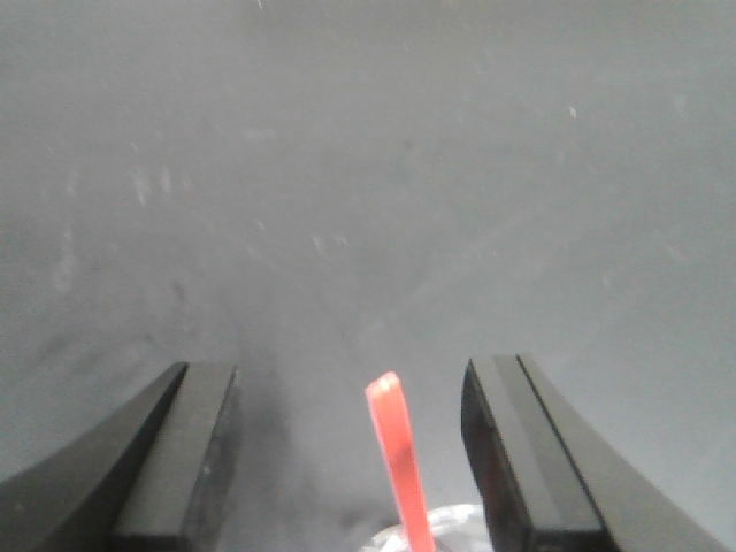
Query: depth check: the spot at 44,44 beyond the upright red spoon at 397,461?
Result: Yes
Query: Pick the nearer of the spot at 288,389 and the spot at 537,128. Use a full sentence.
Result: Between the spot at 537,128 and the spot at 288,389, the nearer to the camera turns out to be the spot at 288,389.
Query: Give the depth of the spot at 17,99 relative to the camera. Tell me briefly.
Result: The spot at 17,99 sits 28.1 cm from the camera.
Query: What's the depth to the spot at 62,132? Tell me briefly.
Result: The spot at 62,132 sits 27.5 cm from the camera.
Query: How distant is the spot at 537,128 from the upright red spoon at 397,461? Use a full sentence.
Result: The actual distance between the upright red spoon at 397,461 and the spot at 537,128 is close to 22.9 cm.
